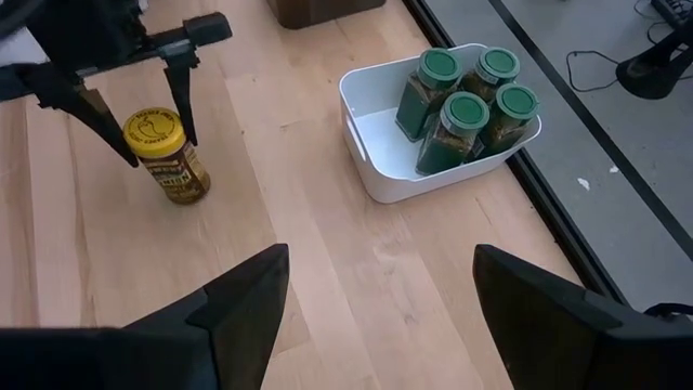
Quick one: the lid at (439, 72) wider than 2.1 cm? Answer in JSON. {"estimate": true}
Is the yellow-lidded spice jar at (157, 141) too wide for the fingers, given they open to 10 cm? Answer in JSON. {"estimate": false}
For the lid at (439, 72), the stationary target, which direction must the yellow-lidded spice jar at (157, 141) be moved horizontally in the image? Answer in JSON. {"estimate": "right"}
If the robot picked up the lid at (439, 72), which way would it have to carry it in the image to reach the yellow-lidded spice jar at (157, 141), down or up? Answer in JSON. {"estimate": "down"}
